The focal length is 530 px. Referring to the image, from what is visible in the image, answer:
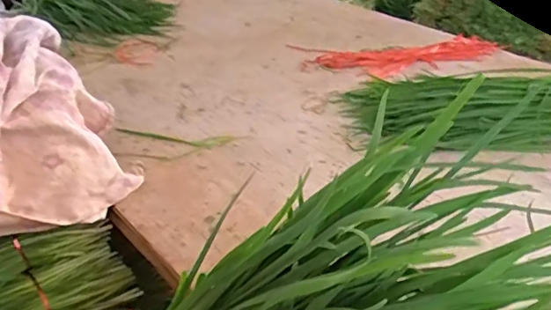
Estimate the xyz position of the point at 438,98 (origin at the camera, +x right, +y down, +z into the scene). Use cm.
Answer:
(26.7, -9.3, 86.6)

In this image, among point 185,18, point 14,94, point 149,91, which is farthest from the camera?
point 185,18

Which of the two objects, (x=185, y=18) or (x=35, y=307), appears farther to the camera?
(x=185, y=18)

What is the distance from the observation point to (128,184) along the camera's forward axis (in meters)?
0.710

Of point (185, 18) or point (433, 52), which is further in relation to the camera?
point (185, 18)

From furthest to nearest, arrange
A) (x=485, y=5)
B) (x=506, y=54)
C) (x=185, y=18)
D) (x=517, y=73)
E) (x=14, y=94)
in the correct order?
1. (x=485, y=5)
2. (x=185, y=18)
3. (x=506, y=54)
4. (x=517, y=73)
5. (x=14, y=94)

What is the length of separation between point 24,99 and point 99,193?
0.150 meters

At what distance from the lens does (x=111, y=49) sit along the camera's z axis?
1.192 meters

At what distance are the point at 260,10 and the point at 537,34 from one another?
82.2 centimetres

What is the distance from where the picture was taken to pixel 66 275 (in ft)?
2.325

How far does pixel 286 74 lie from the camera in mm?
1068

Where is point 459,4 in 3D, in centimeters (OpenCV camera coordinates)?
(59.4, -48.4, 170.8)

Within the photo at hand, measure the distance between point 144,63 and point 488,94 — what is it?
70.0 centimetres

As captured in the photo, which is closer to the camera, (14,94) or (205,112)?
(14,94)

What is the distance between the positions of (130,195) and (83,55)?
0.564 m

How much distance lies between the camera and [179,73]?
42.68 inches

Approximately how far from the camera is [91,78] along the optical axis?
1035 millimetres

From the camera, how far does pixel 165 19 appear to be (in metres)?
1.344

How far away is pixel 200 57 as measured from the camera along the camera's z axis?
1193mm

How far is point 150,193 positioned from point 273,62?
49.5 cm

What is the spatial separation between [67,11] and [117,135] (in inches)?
24.22

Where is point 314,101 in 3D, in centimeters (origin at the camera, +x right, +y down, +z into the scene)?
(7.1, -9.6, 95.9)

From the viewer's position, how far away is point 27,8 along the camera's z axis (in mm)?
1362
